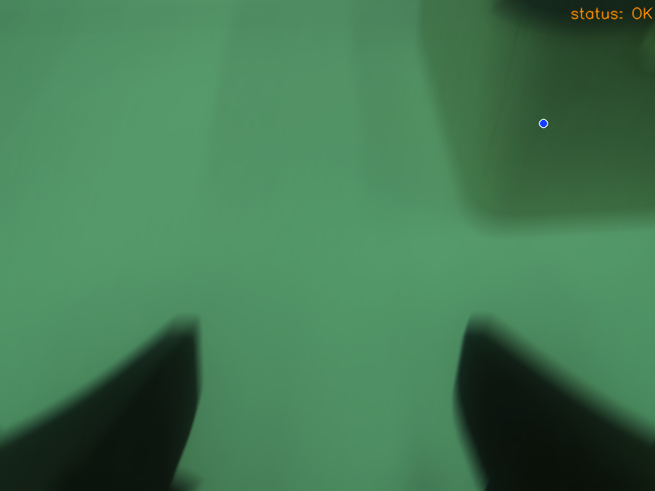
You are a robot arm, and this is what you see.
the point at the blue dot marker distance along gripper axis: 24.8 centimeters.
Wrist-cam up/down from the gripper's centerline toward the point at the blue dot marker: Up.
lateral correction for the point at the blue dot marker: Right.
